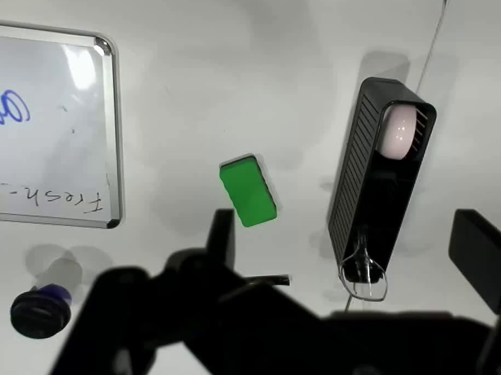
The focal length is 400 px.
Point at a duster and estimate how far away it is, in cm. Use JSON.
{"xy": [247, 191], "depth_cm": 58.2}
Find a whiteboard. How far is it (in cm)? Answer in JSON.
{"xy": [16, 145], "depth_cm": 54.5}
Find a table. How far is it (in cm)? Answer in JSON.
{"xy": [186, 101], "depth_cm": 53.5}
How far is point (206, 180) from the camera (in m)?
0.593
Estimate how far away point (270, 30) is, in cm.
49.8
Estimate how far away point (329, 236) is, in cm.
65.3
